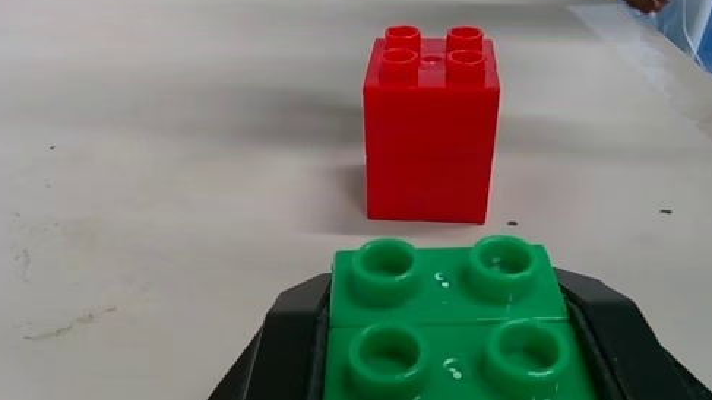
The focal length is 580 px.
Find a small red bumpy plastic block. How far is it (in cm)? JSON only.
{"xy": [430, 89], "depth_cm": 13.6}
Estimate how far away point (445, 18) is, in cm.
29.7
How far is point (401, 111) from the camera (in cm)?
13.9
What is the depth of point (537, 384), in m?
0.065
